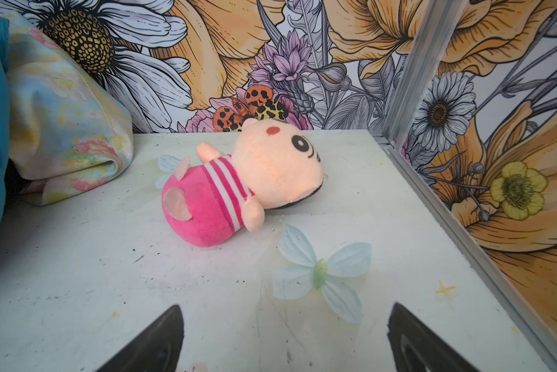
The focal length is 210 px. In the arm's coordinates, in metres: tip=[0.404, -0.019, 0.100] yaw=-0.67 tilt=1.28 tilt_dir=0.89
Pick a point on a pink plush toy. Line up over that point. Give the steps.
Pink plush toy: at (218, 195)
Going straight down, the gripper lands at: (281, 363)
Error right in the picture: about -0.062 m
Error up in the picture: about 0.112 m
Picture right, in the arm's axes = (cos(yaw), sin(yaw)) = (cos(-0.67), sin(-0.67)) = (0.784, -0.621)
Picture up, in the arm's axes = (-sin(yaw), cos(yaw)) = (0.621, 0.784)
Move = error right * picture right + error up * picture up = -0.062 * (0.784, -0.621) + 0.112 * (0.621, 0.784) = (0.021, 0.126) m
Target = tip + move = (0.404, -0.019) + (0.021, 0.126) = (0.425, 0.107) m
Distance to move = sqrt(0.021^2 + 0.126^2) = 0.128 m
Lined up before moving (within 0.02 m)? 0.128 >= 0.02, so no
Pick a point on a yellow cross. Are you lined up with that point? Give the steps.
Yellow cross: at (445, 290)
Going straight down, the gripper lands at: (281, 363)
Error right in the picture: about 0.162 m
Error up in the picture: about 0.055 m
Picture right, in the arm's axes = (cos(yaw), sin(yaw)) = (cos(-0.67), sin(-0.67)) = (0.784, -0.621)
Picture up, in the arm's axes = (-sin(yaw), cos(yaw)) = (0.621, 0.784)
Move = error right * picture right + error up * picture up = 0.162 * (0.784, -0.621) + 0.055 * (0.621, 0.784) = (0.161, -0.057) m
Target = tip + move = (0.404, -0.019) + (0.161, -0.057) = (0.565, -0.076) m
Distance to move = sqrt(0.161^2 + (-0.057)^2) = 0.171 m
Lined up (within 0.02 m)? 0.171 >= 0.02, so no
